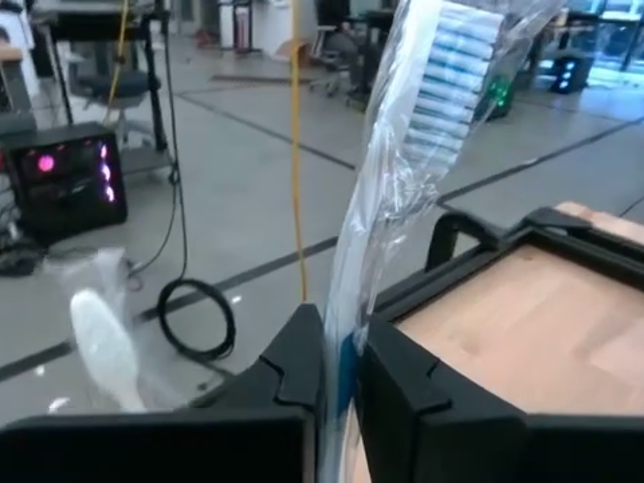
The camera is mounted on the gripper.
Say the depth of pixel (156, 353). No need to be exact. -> 143 centimeters
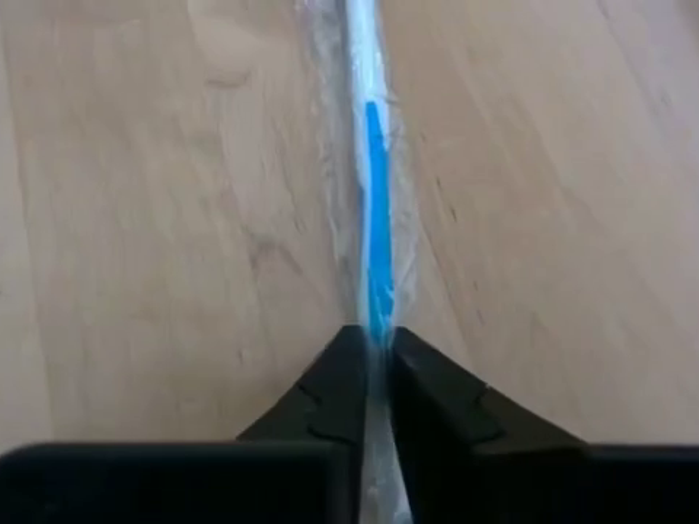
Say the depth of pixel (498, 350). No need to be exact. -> 11 centimeters
